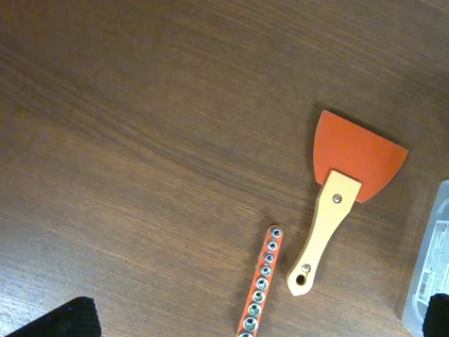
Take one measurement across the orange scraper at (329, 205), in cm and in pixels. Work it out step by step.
True size ≈ 17.6 cm
Edges: (290, 287), (366, 130)
Apparent size = √((366 - 290)² + (287 - 130)²) = 174 px
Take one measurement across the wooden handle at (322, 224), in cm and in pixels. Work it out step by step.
True size ≈ 12.7 cm
Edges: (290, 290), (347, 176)
Apparent size = √((347 - 290)² + (290 - 176)²) = 127 px
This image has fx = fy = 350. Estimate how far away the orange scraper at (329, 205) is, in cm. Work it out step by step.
Distance = focal length · true size / apparent size = 350 · 17.6 / 174 = 35.4 cm
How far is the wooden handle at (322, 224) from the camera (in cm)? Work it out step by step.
Distance = focal length · true size / apparent size = 350 · 12.7 / 127 = 35.0 cm
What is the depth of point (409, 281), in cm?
36.5
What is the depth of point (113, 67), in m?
0.351
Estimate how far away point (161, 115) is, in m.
0.352
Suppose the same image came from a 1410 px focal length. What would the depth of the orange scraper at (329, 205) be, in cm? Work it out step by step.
Distance = focal length · true size / apparent size = 1410 · 17.6 / 174 = 142.6 cm
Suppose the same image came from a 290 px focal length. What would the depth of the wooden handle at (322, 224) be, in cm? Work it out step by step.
Distance = focal length · true size / apparent size = 290 · 12.7 / 127 = 29.0 cm
